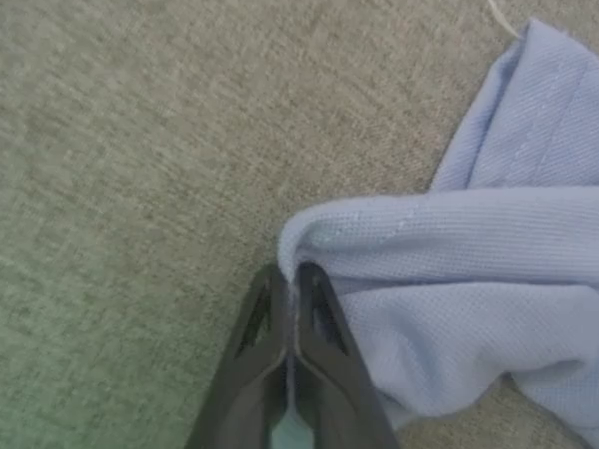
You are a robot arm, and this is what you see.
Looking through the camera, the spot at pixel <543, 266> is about 10.7 cm away.
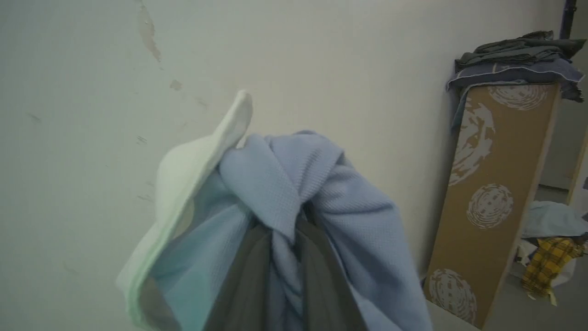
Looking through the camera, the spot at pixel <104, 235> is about 32.9 cm away.
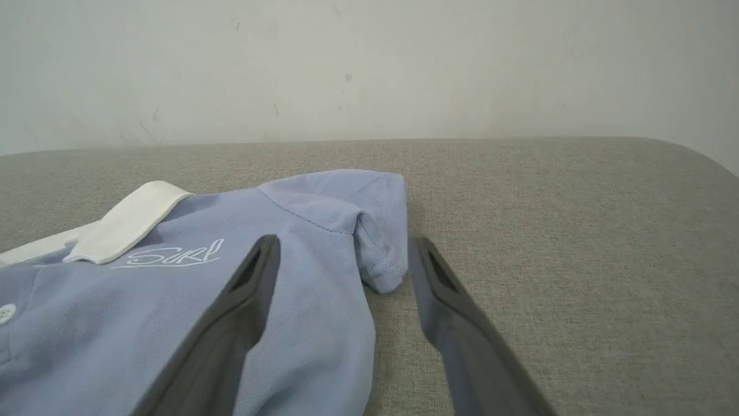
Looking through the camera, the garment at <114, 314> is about 17.0 cm away.
